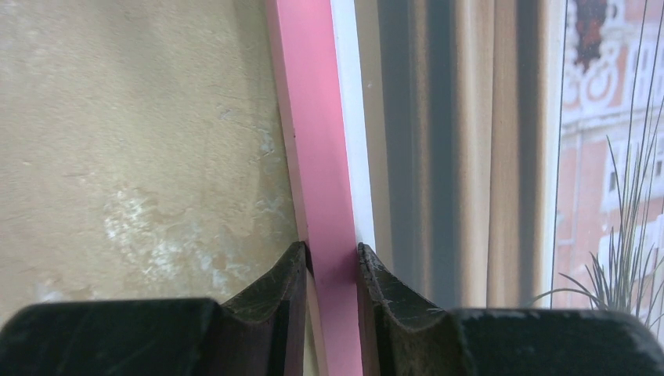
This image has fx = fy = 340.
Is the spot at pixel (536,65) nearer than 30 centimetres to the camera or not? Yep.
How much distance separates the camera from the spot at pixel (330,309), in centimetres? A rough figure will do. 14 centimetres.
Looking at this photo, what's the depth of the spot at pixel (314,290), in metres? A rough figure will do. 0.14 metres.
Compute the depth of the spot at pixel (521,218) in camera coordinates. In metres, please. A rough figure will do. 0.20 metres.
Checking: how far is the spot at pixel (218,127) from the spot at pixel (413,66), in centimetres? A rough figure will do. 10 centimetres.
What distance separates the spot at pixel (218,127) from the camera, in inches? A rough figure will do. 6 inches.
